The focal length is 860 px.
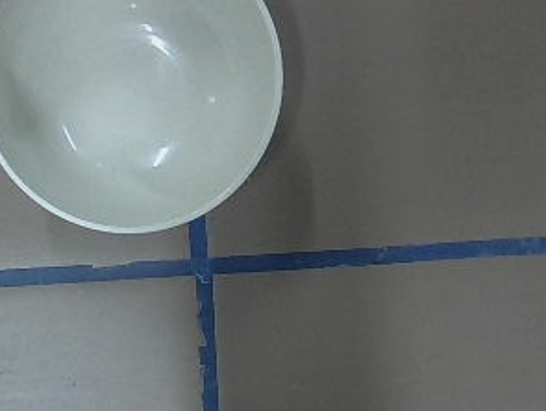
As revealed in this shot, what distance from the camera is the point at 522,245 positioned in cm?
51.4

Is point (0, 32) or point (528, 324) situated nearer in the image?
point (0, 32)

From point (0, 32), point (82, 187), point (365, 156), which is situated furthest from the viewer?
point (365, 156)

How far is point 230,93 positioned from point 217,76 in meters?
0.014

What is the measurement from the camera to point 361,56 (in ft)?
1.654

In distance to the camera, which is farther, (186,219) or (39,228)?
(39,228)

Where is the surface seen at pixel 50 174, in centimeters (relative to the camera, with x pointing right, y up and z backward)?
(-12.0, 1.7, -45.9)

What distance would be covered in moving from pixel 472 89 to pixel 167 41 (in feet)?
0.573

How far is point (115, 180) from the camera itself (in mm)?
487

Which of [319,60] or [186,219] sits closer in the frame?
[186,219]

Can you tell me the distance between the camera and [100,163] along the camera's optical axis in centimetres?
48.6

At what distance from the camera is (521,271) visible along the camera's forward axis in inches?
20.22

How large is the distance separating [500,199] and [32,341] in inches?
11.05

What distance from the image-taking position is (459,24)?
51.0cm

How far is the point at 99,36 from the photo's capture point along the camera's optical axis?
1.571 ft

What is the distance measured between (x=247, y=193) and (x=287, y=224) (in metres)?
0.030

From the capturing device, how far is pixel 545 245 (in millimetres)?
515

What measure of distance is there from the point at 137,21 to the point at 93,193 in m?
0.099

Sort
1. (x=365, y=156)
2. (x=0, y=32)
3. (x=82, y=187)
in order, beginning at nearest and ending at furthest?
(x=0, y=32), (x=82, y=187), (x=365, y=156)

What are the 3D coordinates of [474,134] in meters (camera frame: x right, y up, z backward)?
(0.113, 0.039, -0.511)

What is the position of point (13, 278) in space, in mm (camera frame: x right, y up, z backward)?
(-148, -41, -477)

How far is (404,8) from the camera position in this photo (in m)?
0.507

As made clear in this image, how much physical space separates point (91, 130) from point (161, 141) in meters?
0.040
